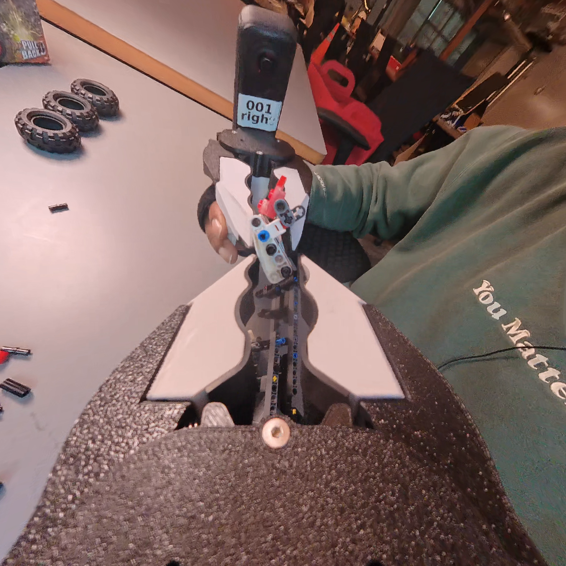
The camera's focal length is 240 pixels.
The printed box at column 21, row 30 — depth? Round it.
Around 32 centimetres.

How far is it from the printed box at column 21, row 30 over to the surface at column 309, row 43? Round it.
About 360 centimetres.

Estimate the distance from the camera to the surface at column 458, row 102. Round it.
It's 320 centimetres away.

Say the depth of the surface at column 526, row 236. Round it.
The camera is 26 centimetres from the surface at column 526, row 236.

